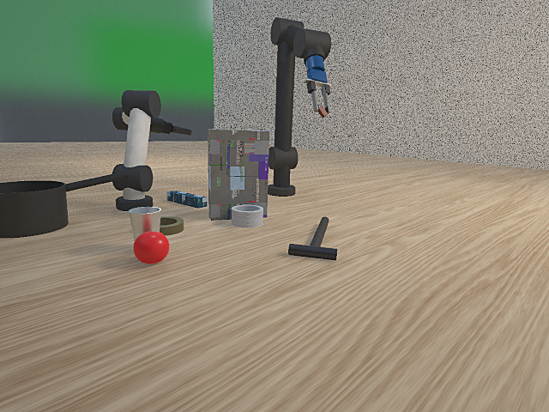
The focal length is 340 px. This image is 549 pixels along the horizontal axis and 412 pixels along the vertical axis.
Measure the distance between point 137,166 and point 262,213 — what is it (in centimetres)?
47.1

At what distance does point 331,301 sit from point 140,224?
450mm

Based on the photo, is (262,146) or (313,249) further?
(262,146)

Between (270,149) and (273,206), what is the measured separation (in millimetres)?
310

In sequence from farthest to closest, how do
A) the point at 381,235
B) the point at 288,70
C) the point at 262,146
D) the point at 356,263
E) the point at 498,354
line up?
1. the point at 288,70
2. the point at 262,146
3. the point at 381,235
4. the point at 356,263
5. the point at 498,354

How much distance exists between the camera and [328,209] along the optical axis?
127.1 cm

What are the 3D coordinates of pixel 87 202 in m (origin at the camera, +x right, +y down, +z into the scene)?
(-0.693, -0.014, 1.261)

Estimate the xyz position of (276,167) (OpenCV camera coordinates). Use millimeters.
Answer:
(9, -163, 1460)

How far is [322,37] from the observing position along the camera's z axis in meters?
1.218

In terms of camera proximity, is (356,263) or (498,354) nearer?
(498,354)

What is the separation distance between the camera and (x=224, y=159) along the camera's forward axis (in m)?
1.038

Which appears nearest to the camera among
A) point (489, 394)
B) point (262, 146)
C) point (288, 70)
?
point (489, 394)

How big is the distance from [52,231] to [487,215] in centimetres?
141.9

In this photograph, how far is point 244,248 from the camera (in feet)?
2.740

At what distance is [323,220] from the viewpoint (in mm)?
1018

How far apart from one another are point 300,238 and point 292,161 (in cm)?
60.9

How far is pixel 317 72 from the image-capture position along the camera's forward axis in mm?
1204

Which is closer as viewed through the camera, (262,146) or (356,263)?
(356,263)

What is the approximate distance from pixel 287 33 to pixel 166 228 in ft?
2.933

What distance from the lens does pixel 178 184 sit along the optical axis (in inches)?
66.80

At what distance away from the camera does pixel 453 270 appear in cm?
74.0

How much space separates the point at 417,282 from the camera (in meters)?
0.676

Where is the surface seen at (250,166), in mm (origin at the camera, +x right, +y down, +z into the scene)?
(-77, -122, 1069)
